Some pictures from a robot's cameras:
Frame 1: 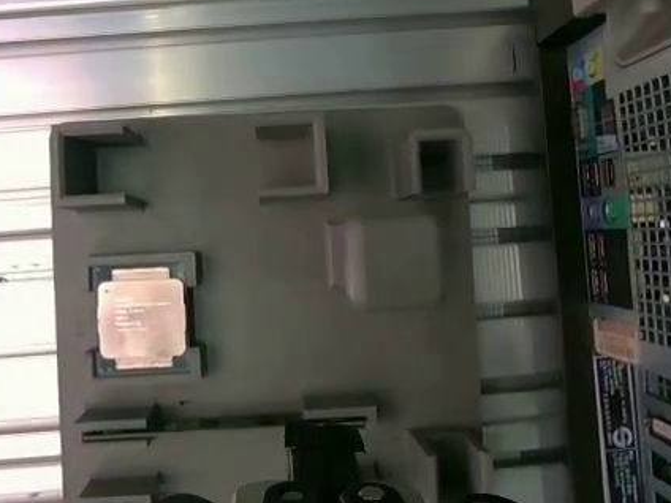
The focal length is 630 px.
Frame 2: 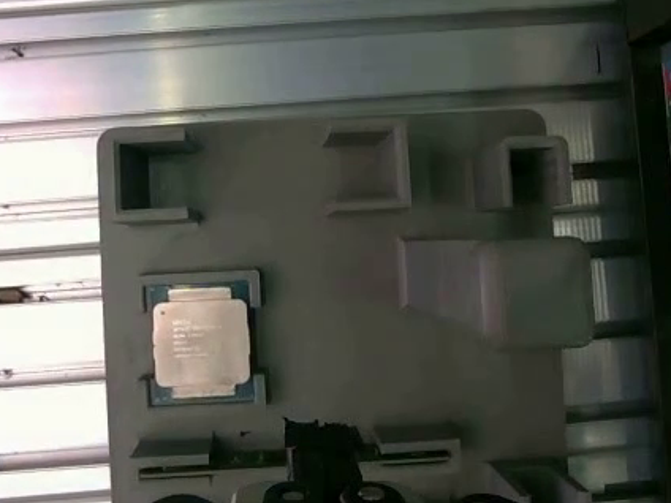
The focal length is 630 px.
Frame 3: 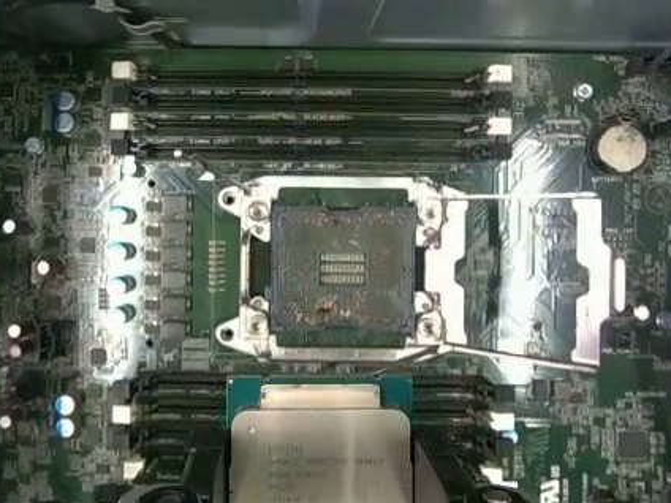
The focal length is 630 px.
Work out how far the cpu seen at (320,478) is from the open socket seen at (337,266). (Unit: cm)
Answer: 11.7 cm
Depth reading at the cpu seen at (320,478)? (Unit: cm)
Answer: 14.9 cm
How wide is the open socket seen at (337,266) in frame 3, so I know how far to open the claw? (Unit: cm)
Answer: 8.6 cm
